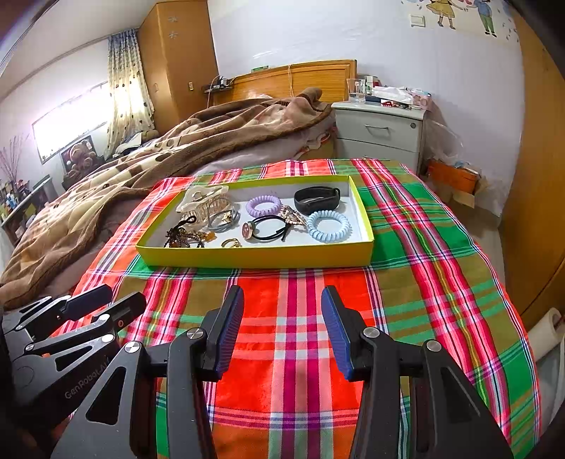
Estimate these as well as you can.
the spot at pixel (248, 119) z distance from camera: 107.1 cm
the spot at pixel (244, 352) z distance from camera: 15.5 cm
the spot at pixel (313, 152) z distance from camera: 87.6 cm
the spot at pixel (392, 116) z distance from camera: 67.8 cm
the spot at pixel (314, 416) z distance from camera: 10.9 cm
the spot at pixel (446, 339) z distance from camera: 12.9 cm
